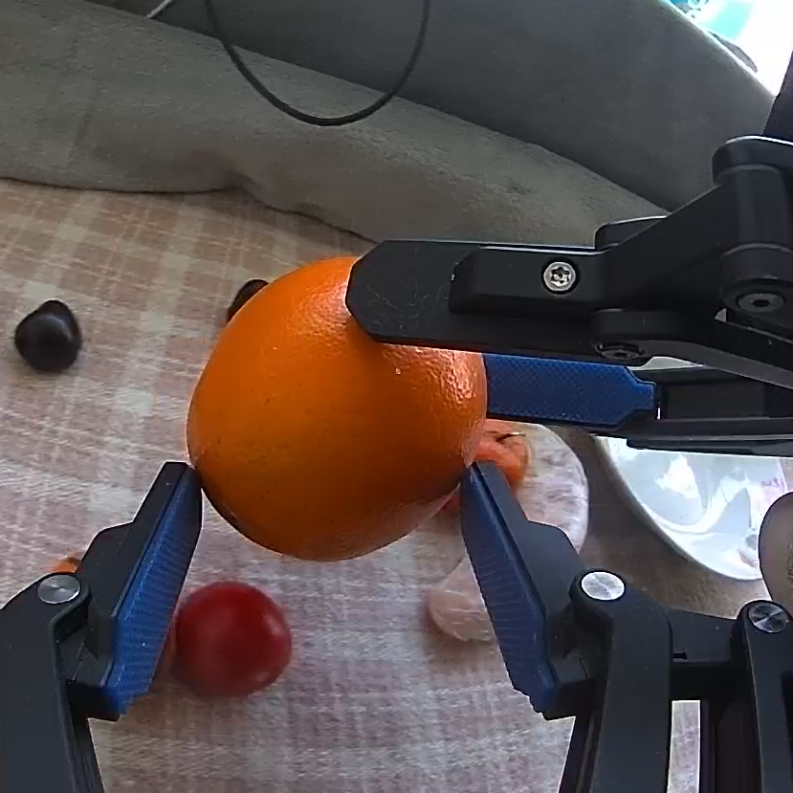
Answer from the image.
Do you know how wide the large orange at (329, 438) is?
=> Somewhere near 5.4 centimeters.
